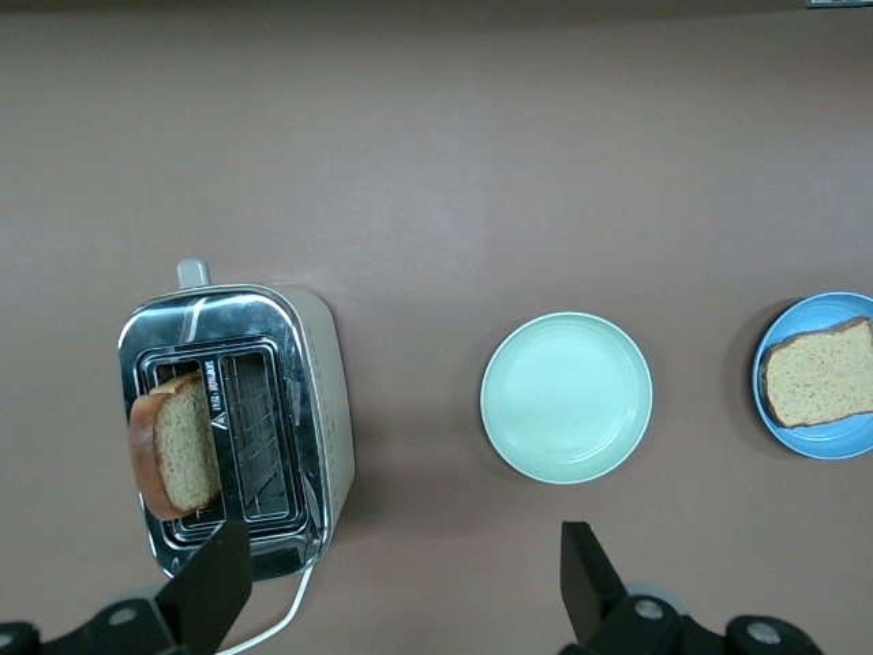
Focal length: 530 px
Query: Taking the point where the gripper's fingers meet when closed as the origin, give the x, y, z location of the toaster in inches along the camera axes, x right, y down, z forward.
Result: (-5.2, -2.1, 10.2)
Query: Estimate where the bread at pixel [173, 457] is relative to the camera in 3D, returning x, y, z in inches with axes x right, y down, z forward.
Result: (-8.0, 3.7, 15.7)
